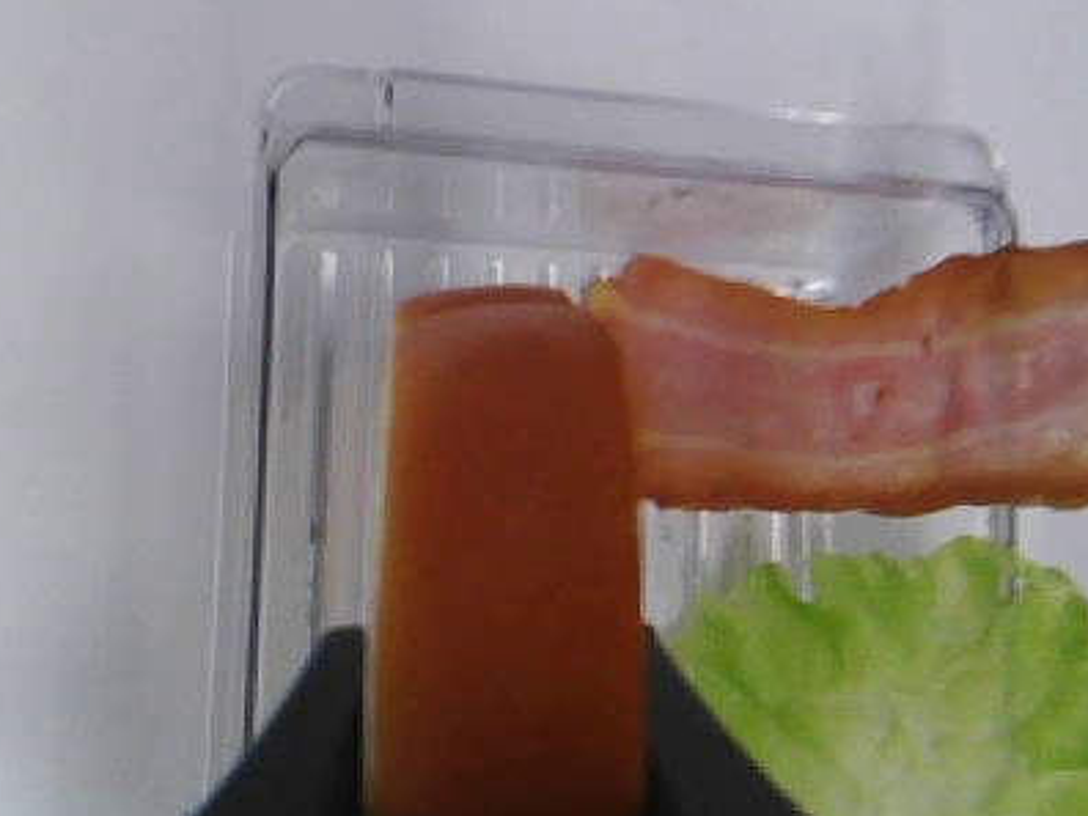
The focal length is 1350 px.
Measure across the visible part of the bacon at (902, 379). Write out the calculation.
Real size: about 4.3 cm
Edge pixels: (898, 287), (909, 512)
Size in the image = sqrt((909 - 898)^2 + (512 - 287)^2) = 225 px
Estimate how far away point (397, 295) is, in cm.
26.4
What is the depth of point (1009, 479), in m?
0.230
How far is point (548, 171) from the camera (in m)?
0.226
